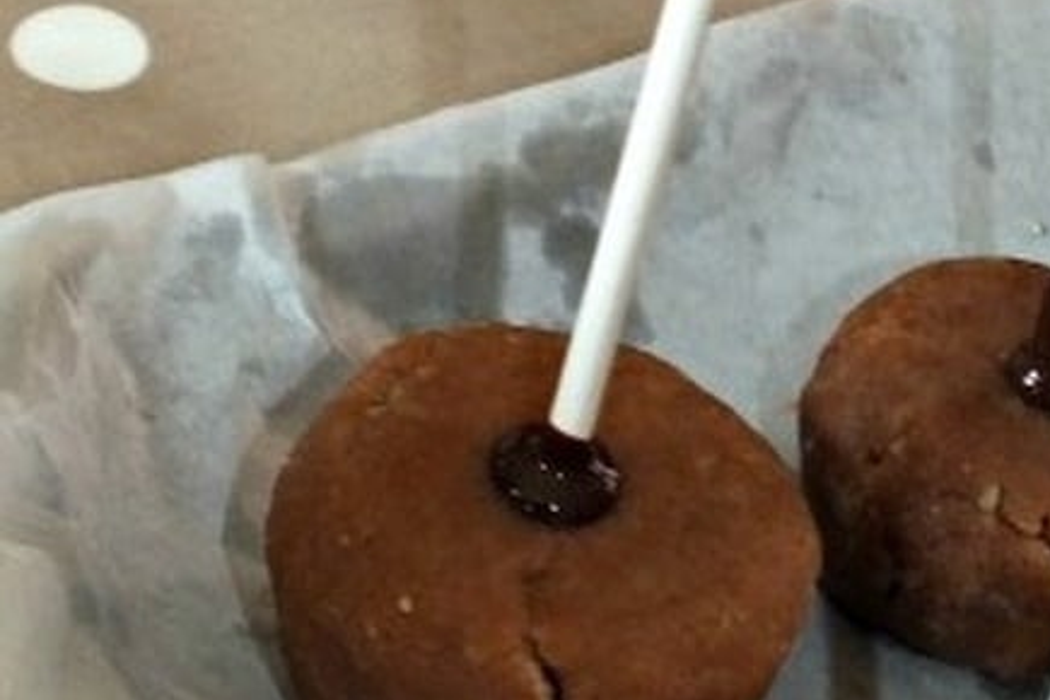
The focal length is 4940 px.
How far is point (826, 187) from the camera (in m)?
0.473
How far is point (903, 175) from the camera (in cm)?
47.8
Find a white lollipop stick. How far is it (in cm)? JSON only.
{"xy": [662, 90], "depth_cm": 39.1}
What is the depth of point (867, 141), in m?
0.476
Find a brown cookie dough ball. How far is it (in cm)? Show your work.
Location: (532, 604)
Endpoints: (266, 546), (797, 628)
Size in the image = √((797 − 266)² + (628 − 546)²) = 537 px
Physical size ≈ 4.4 cm
Depth = focal length × physical size / size in the image = 4940 × 4.4 / 537 = 40.5 cm
